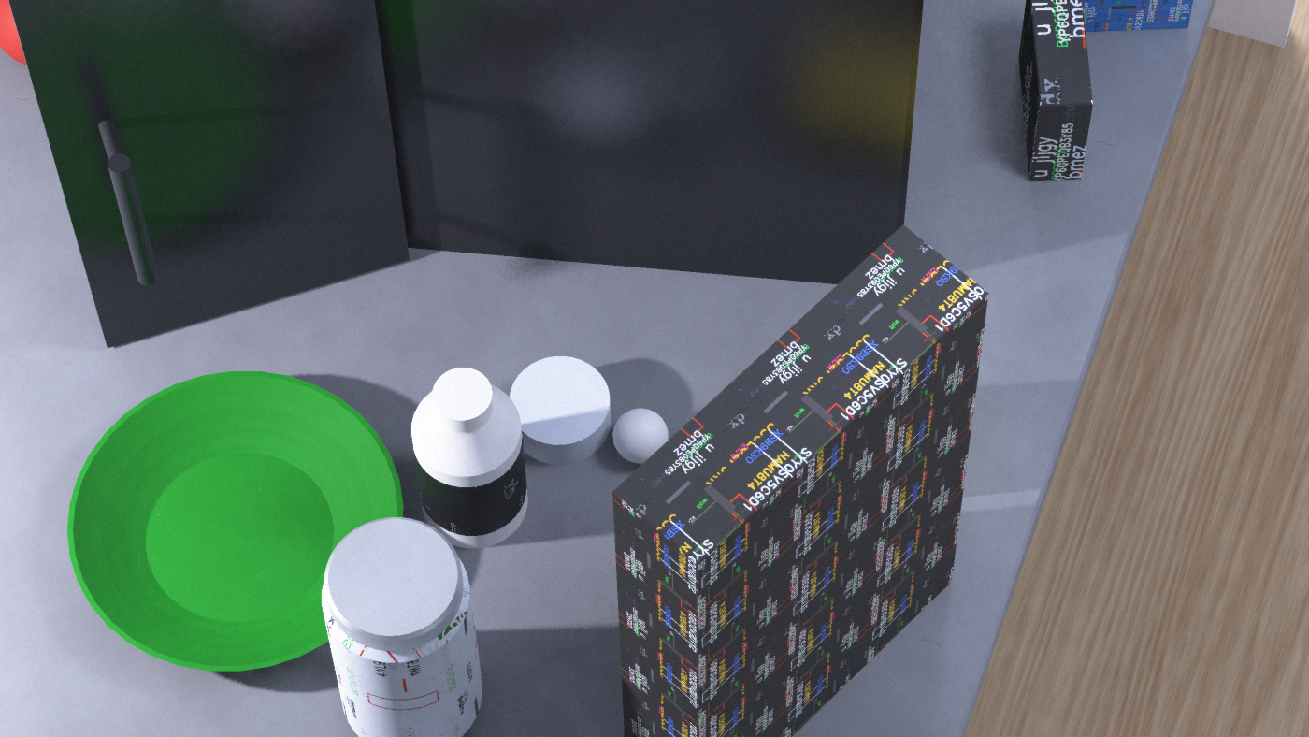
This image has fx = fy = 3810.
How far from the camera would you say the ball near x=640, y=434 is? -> About 1.99 m.
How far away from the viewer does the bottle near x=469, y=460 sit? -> About 1.91 m.
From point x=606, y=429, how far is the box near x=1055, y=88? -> About 0.30 m.
